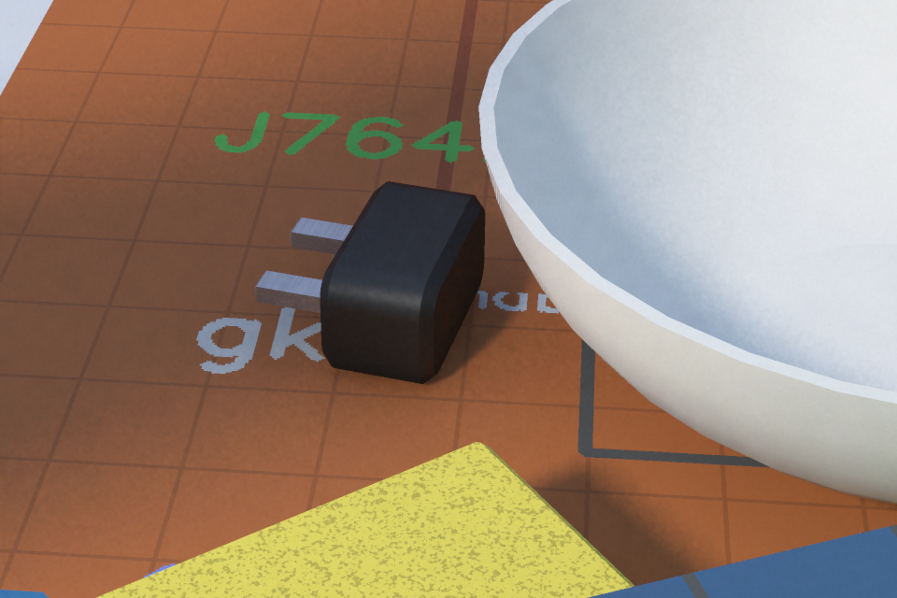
How far from the camera would you say the charger near (390,280) is?
From the lens, the charger near (390,280) is about 0.388 meters away.

Say the depth of the surface at (661,568).
From where the picture was taken, the surface at (661,568) is about 0.356 meters away.

what depth is the surface at (518,589) at
Measured from the camera, the surface at (518,589) is 0.308 meters away.

Which lies at the greater depth: the surface at (392,263) or the surface at (876,80)?
Of the surface at (392,263) and the surface at (876,80), the one sitting further away is the surface at (876,80).

Which is more close to camera, the surface at (288,345) or the surface at (509,559)?
The surface at (288,345) and the surface at (509,559) differ in depth, and the closer of them is the surface at (509,559).

Compute the norm of the vector from the surface at (876,80) to the charger near (390,280).
The actual distance between the surface at (876,80) and the charger near (390,280) is close to 0.142 meters.

